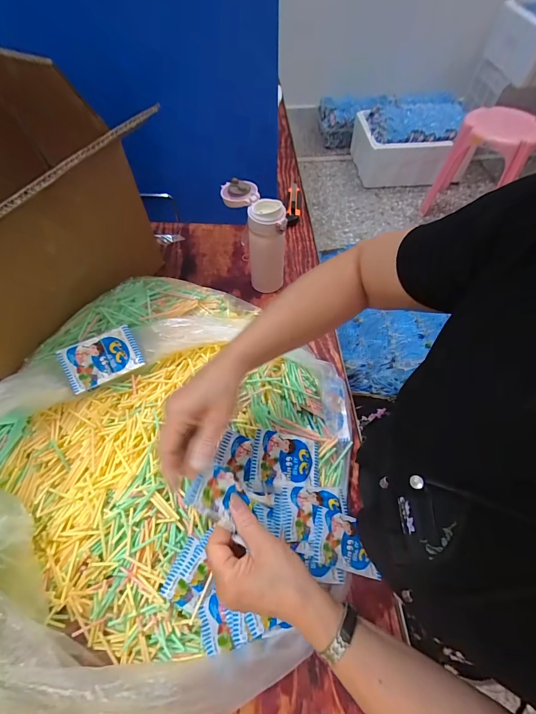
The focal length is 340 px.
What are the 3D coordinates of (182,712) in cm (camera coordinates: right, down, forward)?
(-7.4, 30.9, 29.4)

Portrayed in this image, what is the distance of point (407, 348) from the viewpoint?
80.7 cm

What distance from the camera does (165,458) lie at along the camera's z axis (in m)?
0.323

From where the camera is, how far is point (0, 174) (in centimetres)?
69.1

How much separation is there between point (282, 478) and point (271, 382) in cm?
14.1

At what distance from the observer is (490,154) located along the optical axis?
6.638 ft

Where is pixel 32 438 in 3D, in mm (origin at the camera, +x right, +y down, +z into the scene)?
(-347, 120, 498)

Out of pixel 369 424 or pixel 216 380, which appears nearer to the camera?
pixel 216 380

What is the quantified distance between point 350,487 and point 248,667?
0.806 ft

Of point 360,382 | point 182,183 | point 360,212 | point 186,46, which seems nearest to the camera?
point 186,46

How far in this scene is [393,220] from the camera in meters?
1.798

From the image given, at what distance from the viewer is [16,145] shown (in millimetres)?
663

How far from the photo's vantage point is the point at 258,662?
349 millimetres

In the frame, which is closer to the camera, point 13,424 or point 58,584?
point 58,584

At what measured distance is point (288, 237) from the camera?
0.811 meters

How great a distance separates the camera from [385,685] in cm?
26.6

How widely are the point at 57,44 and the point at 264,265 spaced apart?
408 millimetres

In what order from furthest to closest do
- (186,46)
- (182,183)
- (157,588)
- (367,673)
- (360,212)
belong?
(360,212)
(182,183)
(186,46)
(157,588)
(367,673)

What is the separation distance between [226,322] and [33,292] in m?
0.308

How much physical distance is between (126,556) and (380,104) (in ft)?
8.420

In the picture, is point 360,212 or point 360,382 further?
point 360,212

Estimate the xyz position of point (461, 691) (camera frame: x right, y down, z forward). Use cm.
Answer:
(15.2, 26.2, 26.5)

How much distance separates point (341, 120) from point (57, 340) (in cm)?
250.8
